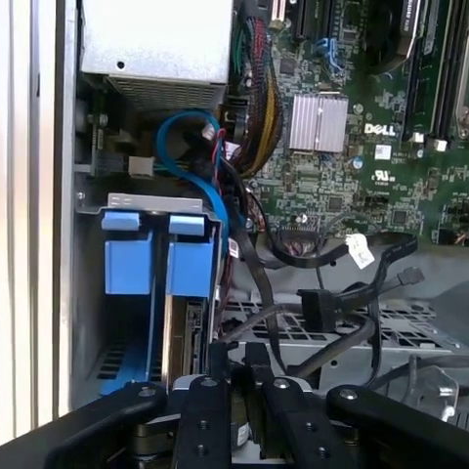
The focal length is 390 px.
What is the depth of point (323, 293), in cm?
13.1
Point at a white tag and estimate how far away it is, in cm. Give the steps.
Pixel: (362, 254)
Opposite edges: (353, 234), (365, 266)
Size in pixels = √((365 − 353)² + (266 − 234)²) = 34 px
Real size ≈ 2.0 cm
Distance from the camera = focal length × real size / size in pixels = 390 × 2.0 / 34 = 22.9 cm
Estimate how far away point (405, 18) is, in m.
0.236
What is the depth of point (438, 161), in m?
0.320
